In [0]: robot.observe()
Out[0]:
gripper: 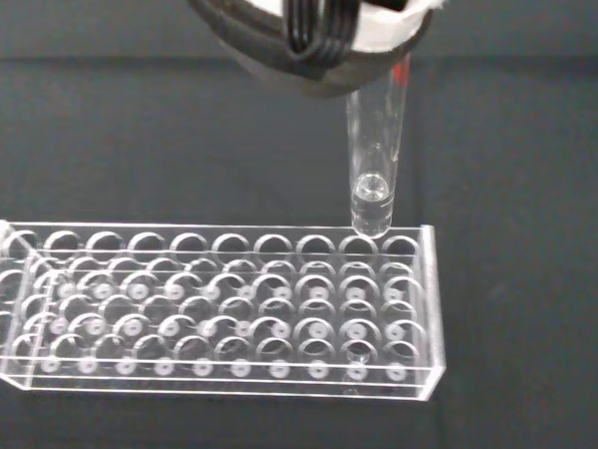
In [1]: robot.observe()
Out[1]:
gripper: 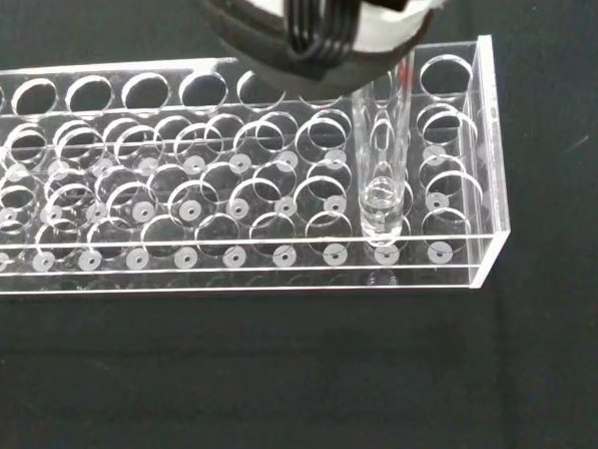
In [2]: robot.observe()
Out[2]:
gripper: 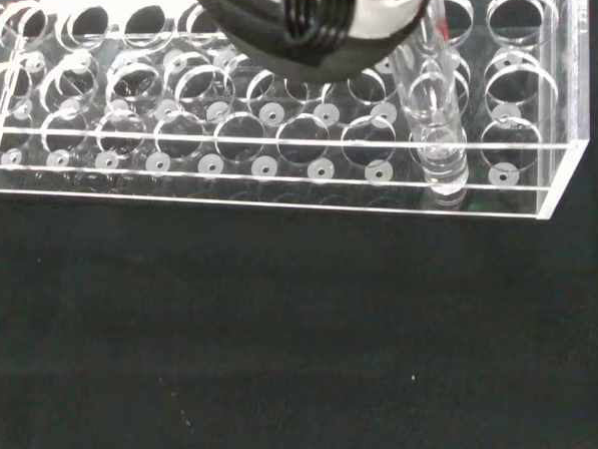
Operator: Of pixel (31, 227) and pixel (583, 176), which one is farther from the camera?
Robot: Pixel (31, 227)
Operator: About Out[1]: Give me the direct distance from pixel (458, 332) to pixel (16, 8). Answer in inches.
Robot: Approx. 12.4 inches
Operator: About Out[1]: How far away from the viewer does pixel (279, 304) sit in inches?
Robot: Approx. 11.2 inches
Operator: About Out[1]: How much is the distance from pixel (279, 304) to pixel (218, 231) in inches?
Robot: Approx. 1.8 inches
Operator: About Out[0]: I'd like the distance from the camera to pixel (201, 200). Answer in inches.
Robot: Approx. 17.5 inches
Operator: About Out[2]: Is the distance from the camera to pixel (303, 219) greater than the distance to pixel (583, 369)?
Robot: Yes
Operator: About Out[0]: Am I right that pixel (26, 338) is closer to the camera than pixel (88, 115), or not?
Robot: Yes
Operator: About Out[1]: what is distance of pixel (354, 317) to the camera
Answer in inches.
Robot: Approx. 10.9 inches
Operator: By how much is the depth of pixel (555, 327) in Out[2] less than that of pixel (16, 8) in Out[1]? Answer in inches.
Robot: 5.9 inches
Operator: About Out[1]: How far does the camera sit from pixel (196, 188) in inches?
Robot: Approx. 11.9 inches
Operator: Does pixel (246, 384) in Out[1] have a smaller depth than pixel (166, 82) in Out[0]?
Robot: Yes
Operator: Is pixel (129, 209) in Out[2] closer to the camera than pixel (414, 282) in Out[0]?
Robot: Yes
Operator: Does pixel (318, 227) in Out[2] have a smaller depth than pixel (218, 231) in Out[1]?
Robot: Yes
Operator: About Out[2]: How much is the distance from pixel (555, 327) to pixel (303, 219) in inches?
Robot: Approx. 4.1 inches
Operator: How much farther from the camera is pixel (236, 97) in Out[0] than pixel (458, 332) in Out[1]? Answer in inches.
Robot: 8.6 inches
